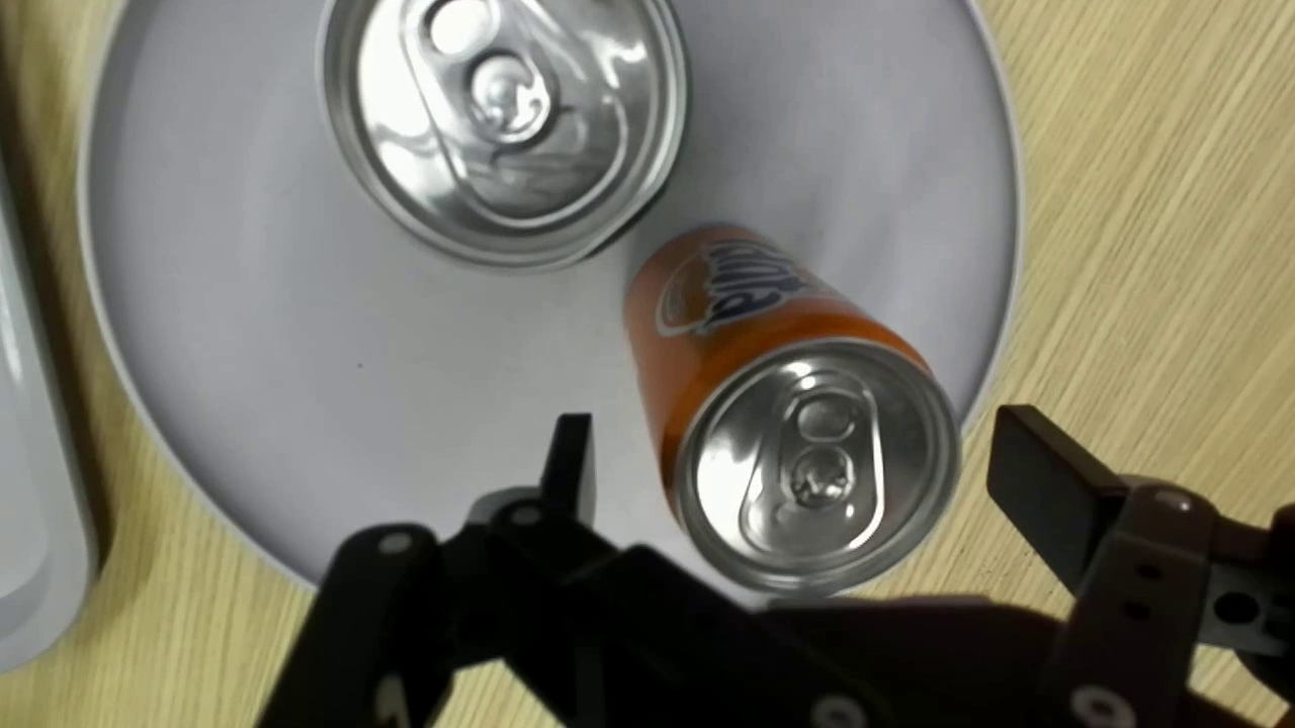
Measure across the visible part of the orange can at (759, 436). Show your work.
Real size ≈ 5.3 cm
Edge pixels: (688, 534), (854, 305)
Size in pixels = √((854 − 688)² + (534 − 305)²) = 283 px
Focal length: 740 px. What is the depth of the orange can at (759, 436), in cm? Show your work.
Distance from the camera = focal length × real size / size in pixels = 740 × 5.3 / 283 = 13.9 cm
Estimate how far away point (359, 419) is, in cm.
23.7
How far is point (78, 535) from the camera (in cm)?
22.8
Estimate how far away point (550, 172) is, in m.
0.114
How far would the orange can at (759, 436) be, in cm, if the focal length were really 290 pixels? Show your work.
Distance from the camera = focal length × real size / size in pixels = 290 × 5.3 / 283 = 5.4 cm
